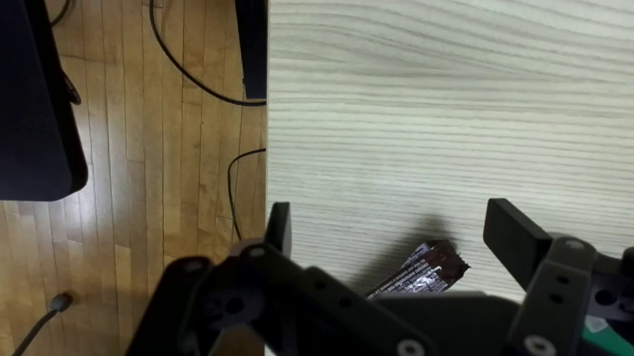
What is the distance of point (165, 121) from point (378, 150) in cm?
96.6

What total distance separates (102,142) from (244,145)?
1.511ft

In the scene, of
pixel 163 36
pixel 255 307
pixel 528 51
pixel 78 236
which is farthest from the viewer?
pixel 78 236

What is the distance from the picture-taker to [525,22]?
200mm

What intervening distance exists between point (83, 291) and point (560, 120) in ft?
5.181

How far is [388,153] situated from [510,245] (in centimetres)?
10.8

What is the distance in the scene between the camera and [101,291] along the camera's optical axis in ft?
4.338

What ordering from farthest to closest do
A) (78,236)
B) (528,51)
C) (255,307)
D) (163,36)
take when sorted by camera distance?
(78,236) → (163,36) → (528,51) → (255,307)

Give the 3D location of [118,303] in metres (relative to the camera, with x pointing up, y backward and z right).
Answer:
(-0.461, -1.330, -0.737)

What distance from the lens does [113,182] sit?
1.157 meters

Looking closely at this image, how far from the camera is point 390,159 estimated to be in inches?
9.27

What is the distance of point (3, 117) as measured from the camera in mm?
221

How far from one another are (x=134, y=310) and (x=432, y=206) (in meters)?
1.399

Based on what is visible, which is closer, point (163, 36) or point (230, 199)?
point (163, 36)

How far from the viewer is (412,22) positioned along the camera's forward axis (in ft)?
0.682

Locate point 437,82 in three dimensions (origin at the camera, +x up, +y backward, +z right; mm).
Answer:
(57, -216, 70)

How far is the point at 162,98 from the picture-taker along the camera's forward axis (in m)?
1.035

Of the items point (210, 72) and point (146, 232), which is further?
point (146, 232)

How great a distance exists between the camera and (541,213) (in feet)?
0.762

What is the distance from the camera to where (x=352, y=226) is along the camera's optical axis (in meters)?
0.256

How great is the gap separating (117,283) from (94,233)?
0.203m

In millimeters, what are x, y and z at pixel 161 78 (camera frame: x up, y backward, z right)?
(280, -1015, -443)
